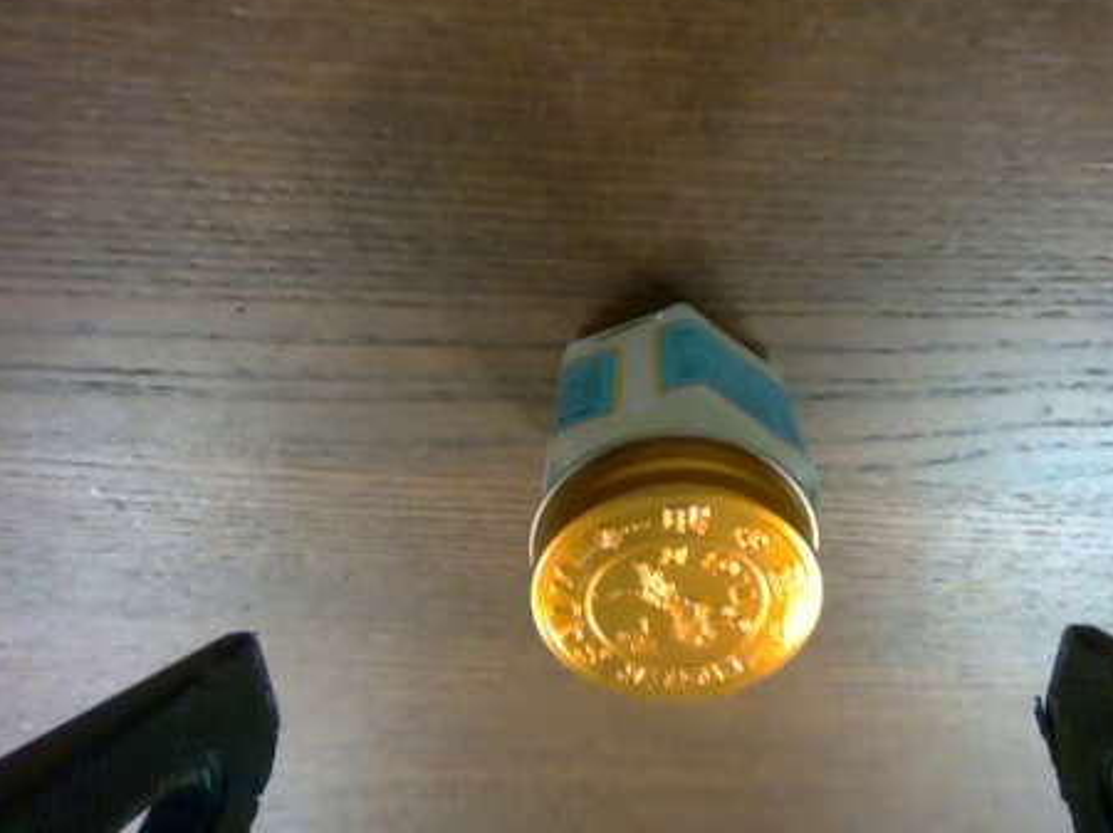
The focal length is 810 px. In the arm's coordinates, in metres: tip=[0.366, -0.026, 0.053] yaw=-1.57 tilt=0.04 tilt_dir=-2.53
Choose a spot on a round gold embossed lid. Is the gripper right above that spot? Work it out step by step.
Round gold embossed lid: pixel (678, 594)
Where the gripper would land: (659, 605)
Gap right in the picture ~ 0.003 m
Gap up in the picture ~ 0.002 m
Picture right, in the arm's axes = (cos(yaw), sin(yaw)) = (cos(-1.57), sin(-1.57)) = (0.001, -1.000)
Picture up, in the arm's axes = (-sin(yaw), cos(yaw)) = (1.000, 0.001)
Move = gap right * picture right + gap up * picture up = 0.003 * (0.001, -1.000) + 0.002 * (1.000, 0.001) = (0.002, -0.003) m
Target = tip + move = (0.366, -0.026) + (0.002, -0.003) = (0.368, -0.029) m
Length of the move = sqrt(0.002**2 + (-0.003)**2) = 0.004 m
Lined up (within 0.02 m)? 0.004 < 0.02, so yes
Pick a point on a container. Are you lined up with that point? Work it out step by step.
Container: pixel (673, 537)
Where the gripper would land: (659, 605)
Gap right in the picture ~ 0.002 m
Gap up in the picture ~ 0.011 m
Picture right, in the arm's axes = (cos(yaw), sin(yaw)) = (cos(-1.57), sin(-1.57)) = (0.001, -1.000)
Picture up, in the arm's axes = (-sin(yaw), cos(yaw)) = (1.000, 0.001)
Move = gap right * picture right + gap up * picture up = 0.002 * (0.001, -1.000) + 0.011 * (1.000, 0.001) = (0.011, -0.002) m
Target = tip + move = (0.366, -0.026) + (0.011, -0.002) = (0.377, -0.028) m
Length of the move = sqrt(0.011**2 + (-0.002)**2) = 0.011 m
Lined up (within 0.02 m)? 0.011 < 0.02, so yes
